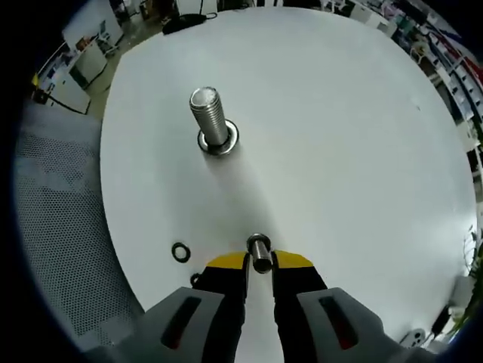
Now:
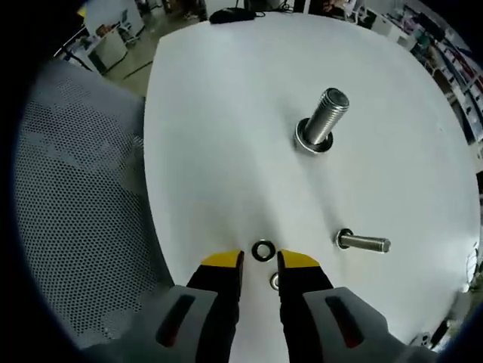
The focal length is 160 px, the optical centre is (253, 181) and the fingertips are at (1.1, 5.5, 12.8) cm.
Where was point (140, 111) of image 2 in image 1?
[98, 133]
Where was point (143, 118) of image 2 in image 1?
[99, 140]
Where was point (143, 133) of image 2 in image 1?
[99, 154]
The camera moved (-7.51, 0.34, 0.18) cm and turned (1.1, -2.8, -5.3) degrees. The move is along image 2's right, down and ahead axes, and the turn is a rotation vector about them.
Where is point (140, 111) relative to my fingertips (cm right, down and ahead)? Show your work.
Match in image 1: (98, 133)
Lens distortion: too large to triangulate
Estimated depth ≈ 16.8 cm
Right of the camera ≈ -15.9 cm
Down from the camera ≈ -9.8 cm
Offset = (right, down, depth) - fingertips = (-15.9, -9.8, 16.8) - (1.1, 5.5, 12.8) = (-17.0, -15.3, 4.0) cm
Would closing now pinch that exact spot? no
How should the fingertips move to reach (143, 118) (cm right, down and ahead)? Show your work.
Match in image 1: (99, 140)
Lens distortion: too large to triangulate
Estimated depth ≈ 16.8 cm
Right of the camera ≈ -15.1 cm
Down from the camera ≈ -8.6 cm
Offset = (right, down, depth) - fingertips = (-15.1, -8.6, 16.8) - (1.1, 5.5, 12.8) = (-16.2, -14.1, 4.0) cm
Would closing now pinch that exact spot? no
